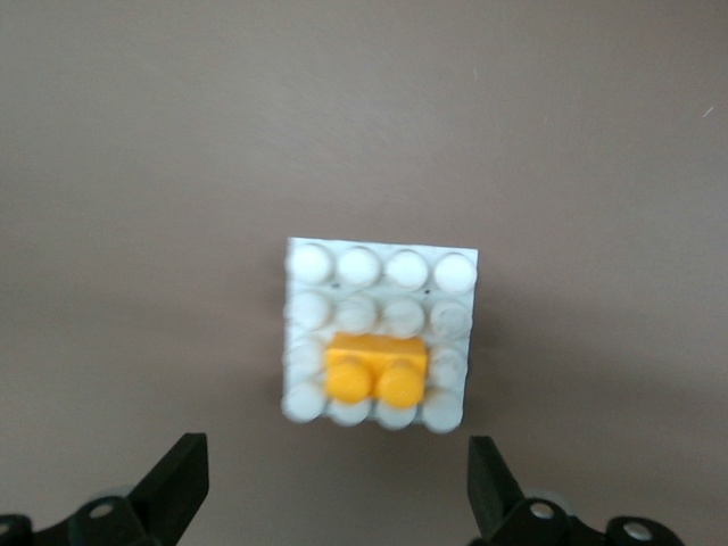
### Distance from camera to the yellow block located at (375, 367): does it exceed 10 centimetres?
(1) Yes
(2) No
(1) Yes

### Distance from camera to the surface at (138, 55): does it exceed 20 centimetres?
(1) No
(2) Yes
(2) Yes

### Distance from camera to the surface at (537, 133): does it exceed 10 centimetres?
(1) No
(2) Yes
(2) Yes

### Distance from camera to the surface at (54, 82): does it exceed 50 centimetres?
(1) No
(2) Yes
(1) No

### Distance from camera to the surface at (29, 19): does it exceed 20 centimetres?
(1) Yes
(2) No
(1) Yes

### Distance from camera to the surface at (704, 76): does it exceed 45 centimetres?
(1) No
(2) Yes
(1) No

